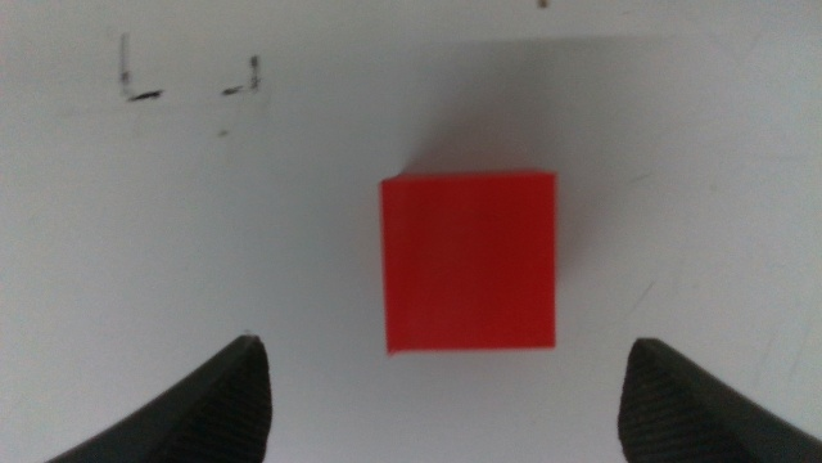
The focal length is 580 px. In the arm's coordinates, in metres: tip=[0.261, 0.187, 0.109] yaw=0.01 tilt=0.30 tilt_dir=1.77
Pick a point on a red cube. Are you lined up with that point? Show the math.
Red cube: at (472, 263)
Going straight down, the gripper lands at: (441, 334)
Gap right in the picture: about 0.008 m
Gap up in the picture: about 0.021 m
Picture right, in the arm's axes = (cos(yaw), sin(yaw)) = (cos(0.01), sin(0.01)) = (1.000, 0.010)
Picture up, in the arm's axes = (-sin(yaw), cos(yaw)) = (-0.010, 1.000)
Move = gap right * picture right + gap up * picture up = 0.008 * (1.000, 0.010) + 0.021 * (-0.010, 1.000) = (0.008, 0.021) m
Goal = tip + move = (0.261, 0.187) + (0.008, 0.021) = (0.269, 0.208) m
Length of the move = sqrt(0.008^2 + 0.021^2) = 0.022 m
Lined up (within 0.02 m)? 0.022 >= 0.02, so no
